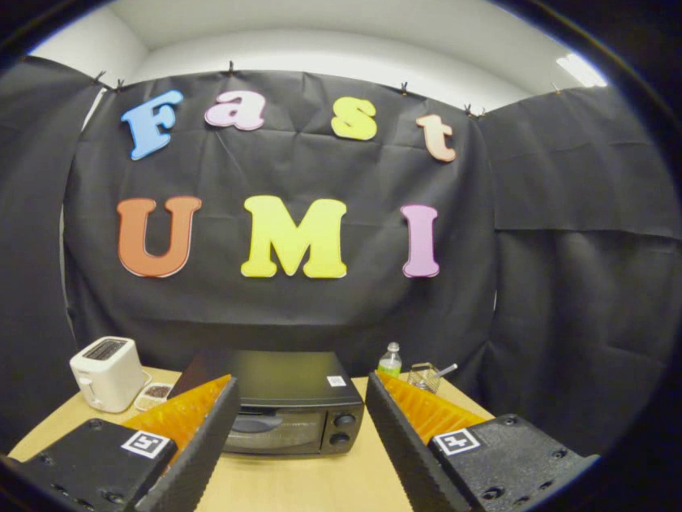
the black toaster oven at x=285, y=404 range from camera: 0.325 m
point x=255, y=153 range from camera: 0.856 m
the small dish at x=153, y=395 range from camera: 0.448 m
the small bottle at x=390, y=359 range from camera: 0.603 m
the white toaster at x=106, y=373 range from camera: 0.330 m
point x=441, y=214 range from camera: 1.021 m
